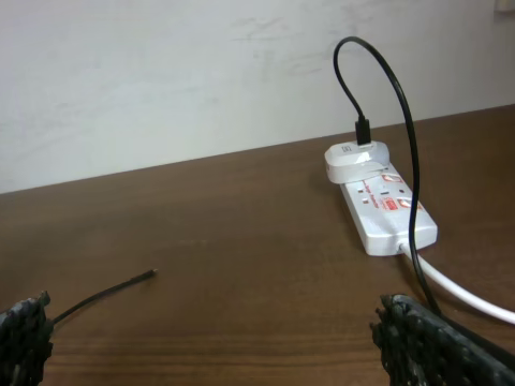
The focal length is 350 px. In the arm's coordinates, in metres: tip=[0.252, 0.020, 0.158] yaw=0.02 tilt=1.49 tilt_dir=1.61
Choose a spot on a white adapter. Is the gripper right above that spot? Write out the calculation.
White adapter: pixel (355, 162)
Spot straight below the gripper: below the picture
Offset right in the picture ≈ 0.131 m
Offset up in the picture ≈ 0.296 m
Picture right, in the arm's axes = (cos(yaw), sin(yaw)) = (cos(0.02), sin(0.02)) = (1.000, 0.020)
Picture up, in the arm's axes = (-sin(yaw), cos(yaw)) = (-0.020, 1.000)
Move = offset right × picture right + offset up × picture up = 0.131 × (1.000, 0.020) + 0.296 × (-0.020, 1.000) = (0.125, 0.299) m
Target = tip + move = (0.252, 0.020) + (0.125, 0.299) = (0.377, 0.319) m
Distance to move = √(0.125² + 0.299²) = 0.324 m
Lined up (within 0.02 m)? 0.324 ≥ 0.02, so no
